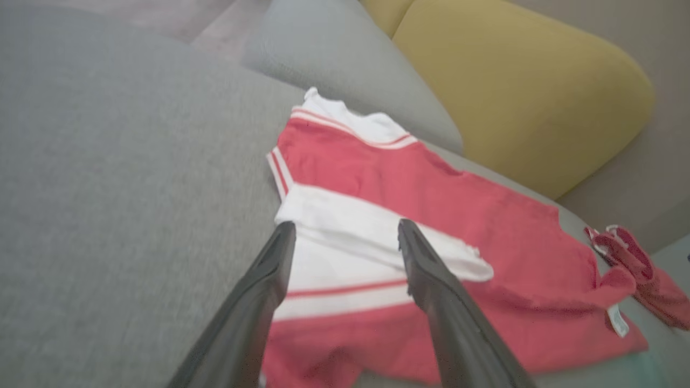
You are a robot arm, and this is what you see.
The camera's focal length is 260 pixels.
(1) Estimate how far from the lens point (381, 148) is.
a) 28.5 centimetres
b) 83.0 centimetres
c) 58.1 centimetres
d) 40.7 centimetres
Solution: a
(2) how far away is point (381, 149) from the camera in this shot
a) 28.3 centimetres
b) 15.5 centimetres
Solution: a
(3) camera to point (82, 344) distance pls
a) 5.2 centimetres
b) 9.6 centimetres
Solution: b
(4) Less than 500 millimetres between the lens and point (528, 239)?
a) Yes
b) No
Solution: a
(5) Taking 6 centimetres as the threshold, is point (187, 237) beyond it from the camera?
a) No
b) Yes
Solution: b
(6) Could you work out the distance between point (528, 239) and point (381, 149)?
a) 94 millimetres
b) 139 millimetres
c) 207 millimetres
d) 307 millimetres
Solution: c
